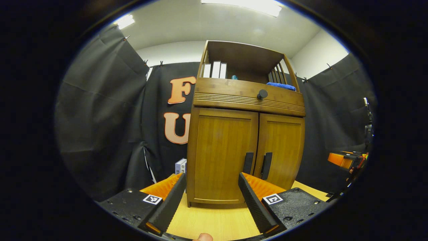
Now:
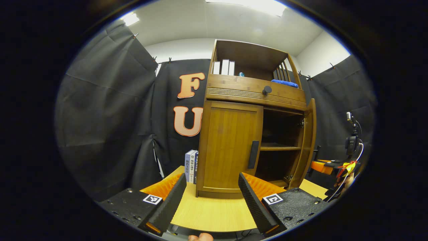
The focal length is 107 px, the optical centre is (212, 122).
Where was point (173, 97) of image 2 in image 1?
[163, 103]
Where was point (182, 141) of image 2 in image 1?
[173, 148]
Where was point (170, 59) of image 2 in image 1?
[161, 63]
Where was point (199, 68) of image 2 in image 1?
[191, 72]
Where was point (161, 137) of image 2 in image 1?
[152, 144]
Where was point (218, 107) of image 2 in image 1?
[207, 115]
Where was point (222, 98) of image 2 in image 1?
[211, 105]
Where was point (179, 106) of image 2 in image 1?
[170, 112]
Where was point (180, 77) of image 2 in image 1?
[171, 81]
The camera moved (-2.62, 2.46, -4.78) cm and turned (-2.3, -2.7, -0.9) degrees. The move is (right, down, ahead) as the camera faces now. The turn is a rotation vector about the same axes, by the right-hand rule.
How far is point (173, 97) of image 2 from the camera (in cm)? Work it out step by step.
Same point in image 1: (163, 103)
Lens distortion: too large to triangulate
Depth ≈ 105.1 cm
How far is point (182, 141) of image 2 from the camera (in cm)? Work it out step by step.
Same point in image 1: (173, 148)
Lens distortion: too large to triangulate
Depth ≈ 104.2 cm
